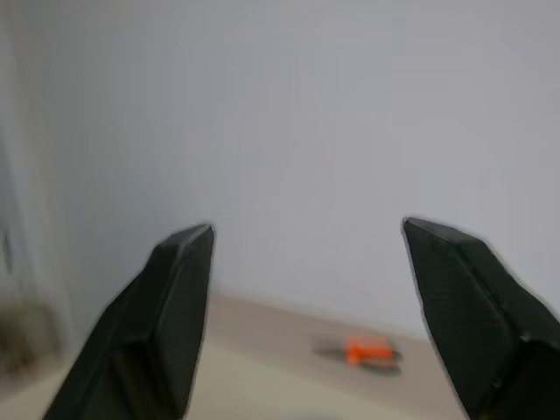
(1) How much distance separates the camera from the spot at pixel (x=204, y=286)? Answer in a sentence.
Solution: From the viewpoint of this photo, the spot at pixel (x=204, y=286) is 0.088 metres away.
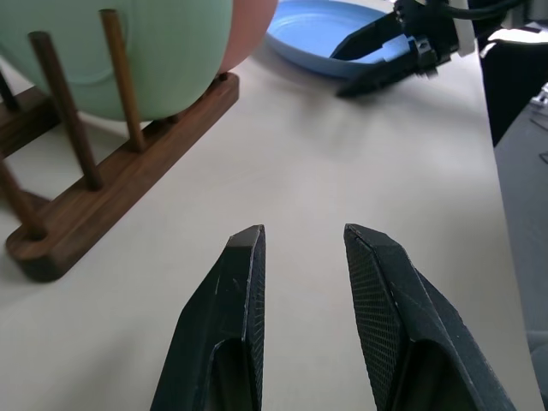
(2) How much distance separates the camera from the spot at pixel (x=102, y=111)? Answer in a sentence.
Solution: From the viewpoint of this photo, the spot at pixel (x=102, y=111) is 0.204 metres away.
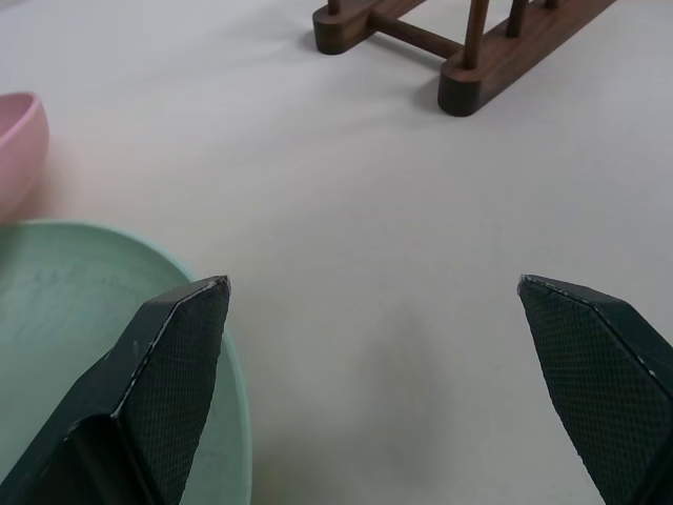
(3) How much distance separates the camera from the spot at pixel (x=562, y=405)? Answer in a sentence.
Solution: From the viewpoint of this photo, the spot at pixel (x=562, y=405) is 0.083 metres away.
